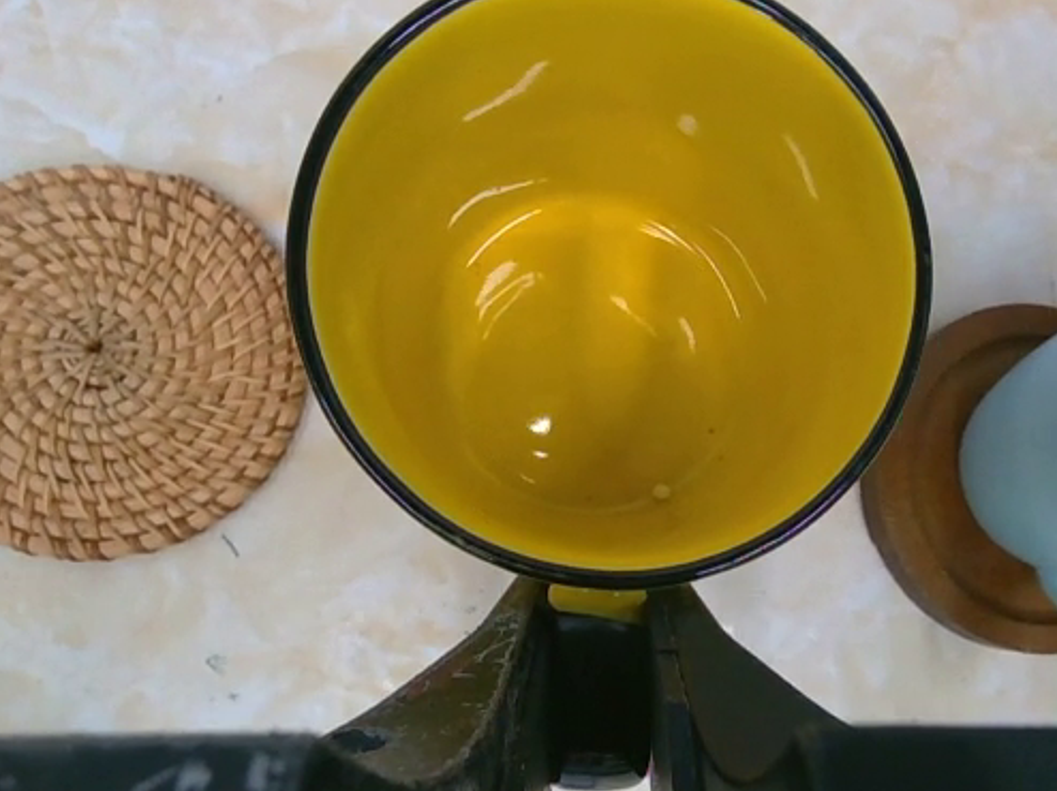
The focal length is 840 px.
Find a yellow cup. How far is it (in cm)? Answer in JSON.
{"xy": [608, 236], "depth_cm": 16.8}
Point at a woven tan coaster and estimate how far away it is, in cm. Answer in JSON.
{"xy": [127, 385], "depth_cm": 22.0}
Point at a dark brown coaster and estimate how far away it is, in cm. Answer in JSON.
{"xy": [944, 561], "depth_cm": 25.0}
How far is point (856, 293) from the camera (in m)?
0.13
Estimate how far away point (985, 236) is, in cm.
27.5
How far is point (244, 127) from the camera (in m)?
0.24
